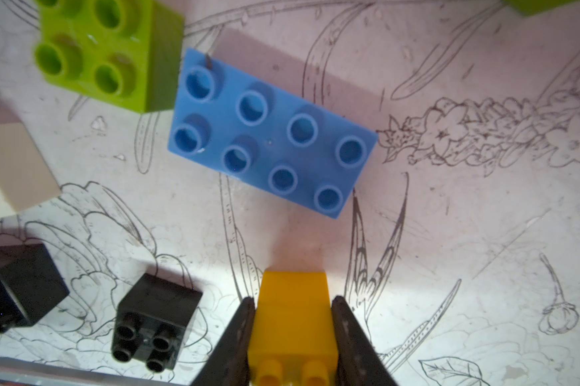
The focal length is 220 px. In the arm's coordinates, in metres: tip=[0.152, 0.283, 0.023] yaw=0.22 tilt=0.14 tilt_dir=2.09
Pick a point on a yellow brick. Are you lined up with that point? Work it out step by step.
Yellow brick: at (291, 319)
Spot straight below the gripper: (294, 310)
Offset right in the image ~ -0.001 m
Offset up in the image ~ 0.004 m
Image right, in the arm's axes = (cos(yaw), sin(yaw)) = (cos(0.22), sin(0.22)) = (0.976, 0.218)
Image up, in the arm's axes = (-sin(yaw), cos(yaw)) = (-0.218, 0.976)
Move = offset right * image right + offset up * image up = -0.001 * (0.976, 0.218) + 0.004 * (-0.218, 0.976) = (-0.002, 0.004) m
Goal = tip + move = (0.152, 0.283) + (-0.002, 0.004) = (0.150, 0.287) m
Distance to move = sqrt((-0.002)**2 + 0.004**2) = 0.004 m
Lined up (within 0.02 m)? 0.004 < 0.02, so yes
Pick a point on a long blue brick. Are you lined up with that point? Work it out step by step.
Long blue brick: at (273, 136)
Spot straight below the gripper: (294, 310)
Offset right in the image ~ -0.007 m
Offset up in the image ~ 0.068 m
Image right, in the arm's axes = (cos(yaw), sin(yaw)) = (cos(0.22), sin(0.22)) = (0.976, 0.218)
Image up, in the arm's axes = (-sin(yaw), cos(yaw)) = (-0.218, 0.976)
Move = offset right * image right + offset up * image up = -0.007 * (0.976, 0.218) + 0.068 * (-0.218, 0.976) = (-0.022, 0.065) m
Goal = tip + move = (0.152, 0.283) + (-0.022, 0.065) = (0.130, 0.348) m
Distance to move = sqrt((-0.022)**2 + 0.065**2) = 0.069 m
Lined up (within 0.02 m)? 0.069 >= 0.02, so no
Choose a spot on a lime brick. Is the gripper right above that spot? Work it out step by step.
Lime brick: at (107, 47)
Spot straight below the gripper: (294, 310)
Offset right in the image ~ -0.055 m
Offset up in the image ~ 0.092 m
Image right, in the arm's axes = (cos(yaw), sin(yaw)) = (cos(0.22), sin(0.22)) = (0.976, 0.218)
Image up, in the arm's axes = (-sin(yaw), cos(yaw)) = (-0.218, 0.976)
Move = offset right * image right + offset up * image up = -0.055 * (0.976, 0.218) + 0.092 * (-0.218, 0.976) = (-0.074, 0.078) m
Goal = tip + move = (0.152, 0.283) + (-0.074, 0.078) = (0.078, 0.361) m
Distance to move = sqrt((-0.074)**2 + 0.078**2) = 0.108 m
Lined up (within 0.02 m)? 0.108 >= 0.02, so no
